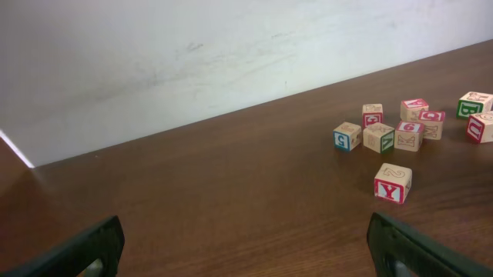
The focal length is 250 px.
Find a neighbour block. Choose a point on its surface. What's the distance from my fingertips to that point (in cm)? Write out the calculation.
Where the fingertips would meet: at (245, 227), depth ≈ 9.5 cm
Neighbour block: at (394, 175), depth ≈ 28.4 cm
Forward = object depth - fingertip depth = 28.4 - 9.5 = 18.9 cm
Right of the fingertips ≈ 16.9 cm
Down from the fingertips ≈ 0.8 cm
Distance = √(forward² + right² + down²) = √(18.9² + 16.9² + 0.8²) = 25.4 cm
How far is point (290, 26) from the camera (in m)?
0.57
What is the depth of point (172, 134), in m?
0.61
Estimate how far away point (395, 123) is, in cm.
41.0
